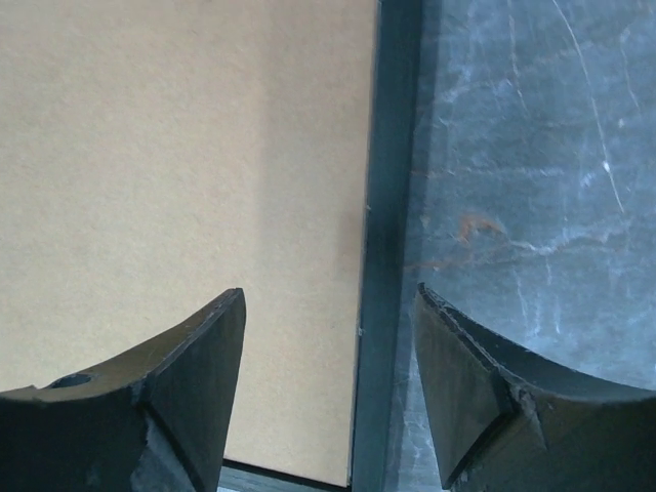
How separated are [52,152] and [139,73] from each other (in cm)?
6.6

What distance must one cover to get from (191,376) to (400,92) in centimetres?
13.9

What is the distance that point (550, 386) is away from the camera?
67 millimetres

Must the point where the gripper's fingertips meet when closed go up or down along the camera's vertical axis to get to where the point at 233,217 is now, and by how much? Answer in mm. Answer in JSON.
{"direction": "up", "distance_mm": 31}

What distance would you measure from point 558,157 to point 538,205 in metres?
0.020

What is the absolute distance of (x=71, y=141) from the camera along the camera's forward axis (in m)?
0.220

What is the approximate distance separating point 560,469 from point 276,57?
0.181m

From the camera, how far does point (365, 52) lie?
18.2cm

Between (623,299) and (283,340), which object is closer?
(623,299)

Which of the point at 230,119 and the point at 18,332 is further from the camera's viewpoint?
the point at 18,332

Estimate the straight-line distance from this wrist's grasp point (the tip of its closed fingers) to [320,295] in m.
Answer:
0.065

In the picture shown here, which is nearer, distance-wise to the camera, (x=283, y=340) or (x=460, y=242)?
(x=460, y=242)

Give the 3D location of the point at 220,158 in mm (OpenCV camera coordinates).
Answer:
(-50, -41, 207)

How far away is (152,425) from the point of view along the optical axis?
7.2 cm

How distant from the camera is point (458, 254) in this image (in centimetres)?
19.4

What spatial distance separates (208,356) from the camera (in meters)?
0.103

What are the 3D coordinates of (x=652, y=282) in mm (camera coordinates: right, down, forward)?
(131, 15, 176)

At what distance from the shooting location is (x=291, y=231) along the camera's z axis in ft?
0.686

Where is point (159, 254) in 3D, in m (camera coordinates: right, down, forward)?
(-0.086, 0.004, 0.227)

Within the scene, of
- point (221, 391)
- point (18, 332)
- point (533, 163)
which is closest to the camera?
point (221, 391)

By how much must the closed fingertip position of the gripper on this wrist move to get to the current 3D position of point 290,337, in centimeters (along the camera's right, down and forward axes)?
(-1.9, 2.9, 7.3)

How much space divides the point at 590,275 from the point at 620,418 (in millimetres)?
159

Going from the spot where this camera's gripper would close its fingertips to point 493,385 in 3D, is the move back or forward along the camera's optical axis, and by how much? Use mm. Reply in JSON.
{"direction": "back", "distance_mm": 76}

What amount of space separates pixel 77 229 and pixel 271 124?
0.120m

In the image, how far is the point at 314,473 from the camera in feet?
0.765

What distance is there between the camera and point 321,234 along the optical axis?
0.206 meters

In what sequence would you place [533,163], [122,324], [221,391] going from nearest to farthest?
[221,391] < [533,163] < [122,324]
